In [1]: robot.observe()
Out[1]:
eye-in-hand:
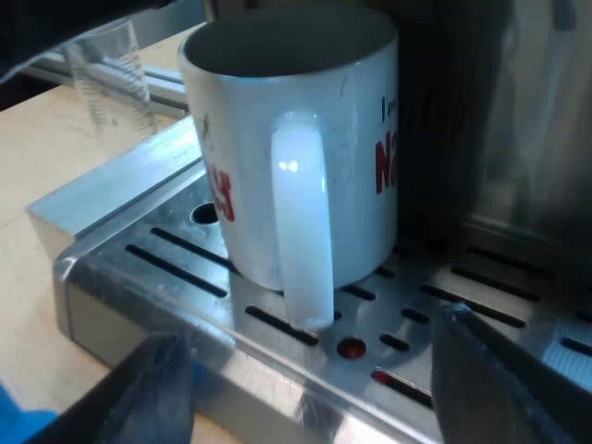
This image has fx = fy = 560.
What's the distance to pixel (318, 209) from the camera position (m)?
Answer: about 0.164 m
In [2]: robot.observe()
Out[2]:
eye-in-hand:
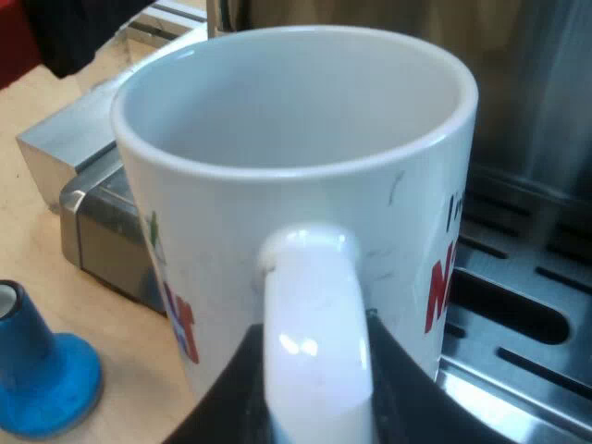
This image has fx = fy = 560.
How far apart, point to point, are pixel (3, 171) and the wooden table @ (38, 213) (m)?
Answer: about 0.055 m
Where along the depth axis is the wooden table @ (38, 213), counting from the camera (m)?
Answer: about 0.356 m
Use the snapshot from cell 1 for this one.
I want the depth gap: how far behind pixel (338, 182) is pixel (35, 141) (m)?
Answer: about 0.306 m
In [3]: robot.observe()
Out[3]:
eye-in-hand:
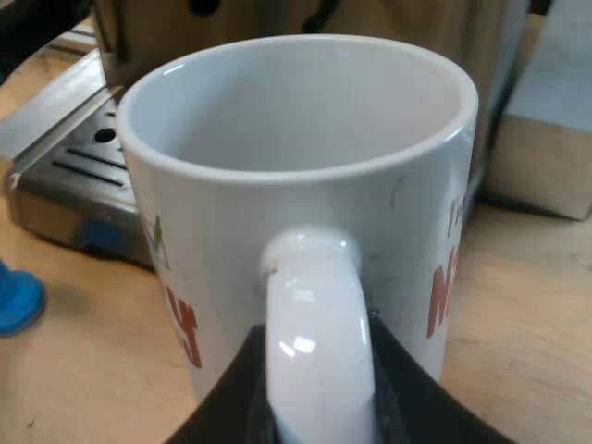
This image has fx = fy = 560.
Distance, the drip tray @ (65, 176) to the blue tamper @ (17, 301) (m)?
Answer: about 0.094 m
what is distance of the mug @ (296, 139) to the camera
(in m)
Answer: about 0.174 m
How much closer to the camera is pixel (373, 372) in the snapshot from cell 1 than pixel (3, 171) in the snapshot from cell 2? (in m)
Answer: 0.182 m
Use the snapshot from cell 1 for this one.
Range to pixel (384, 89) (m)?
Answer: about 0.195 m
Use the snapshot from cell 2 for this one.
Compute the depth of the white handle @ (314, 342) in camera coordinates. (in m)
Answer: about 0.087 m
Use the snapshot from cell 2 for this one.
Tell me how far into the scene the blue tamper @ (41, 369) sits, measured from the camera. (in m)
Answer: about 0.242 m
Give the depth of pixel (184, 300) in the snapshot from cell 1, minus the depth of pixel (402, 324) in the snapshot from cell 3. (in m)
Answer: 0.102 m
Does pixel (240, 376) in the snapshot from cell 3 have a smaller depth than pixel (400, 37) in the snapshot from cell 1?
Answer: yes
